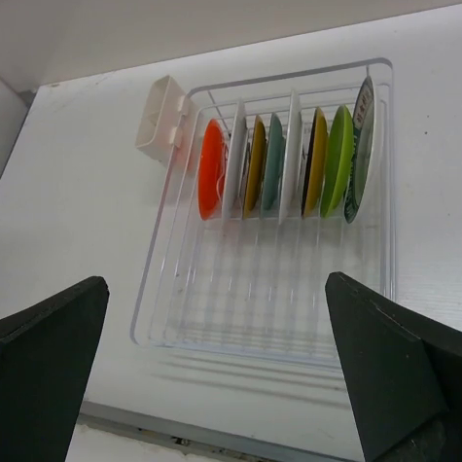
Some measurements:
Comparing the orange plate at pixel (213, 146) and the green plate at pixel (338, 156), the object at the smaller distance from the gripper's fingertips is the green plate.
Horizontal side of the yellow plate at pixel (259, 141) where the fingertips appear: left
